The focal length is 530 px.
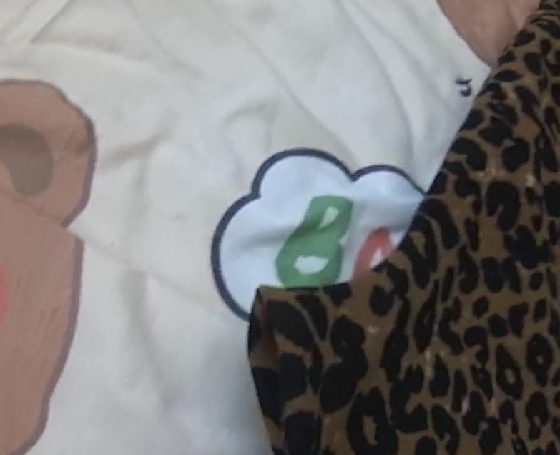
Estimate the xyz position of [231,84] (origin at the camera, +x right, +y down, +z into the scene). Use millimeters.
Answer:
(-21, -64, 230)

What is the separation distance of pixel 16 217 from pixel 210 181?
0.256 feet

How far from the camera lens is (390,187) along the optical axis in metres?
0.249

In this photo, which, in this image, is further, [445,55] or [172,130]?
[445,55]

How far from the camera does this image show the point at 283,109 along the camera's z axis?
241 mm

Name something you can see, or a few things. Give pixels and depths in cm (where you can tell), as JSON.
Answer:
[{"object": "leopard-print garment", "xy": [546, 302]}, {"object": "cream bedsheet", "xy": [81, 23], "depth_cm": 20.0}]

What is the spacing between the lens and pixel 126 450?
0.164 metres

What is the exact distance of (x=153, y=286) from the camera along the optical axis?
7.36 inches

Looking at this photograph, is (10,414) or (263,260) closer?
(10,414)

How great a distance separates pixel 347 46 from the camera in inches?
10.58

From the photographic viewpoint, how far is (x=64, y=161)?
184mm

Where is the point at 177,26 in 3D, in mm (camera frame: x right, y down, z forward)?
(-44, -90, 221)

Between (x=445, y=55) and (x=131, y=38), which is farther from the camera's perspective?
(x=445, y=55)

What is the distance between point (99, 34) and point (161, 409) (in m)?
0.151

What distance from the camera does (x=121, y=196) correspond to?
0.191m

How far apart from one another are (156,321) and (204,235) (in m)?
0.039

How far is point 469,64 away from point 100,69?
22.8cm

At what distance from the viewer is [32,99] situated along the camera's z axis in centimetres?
18.3
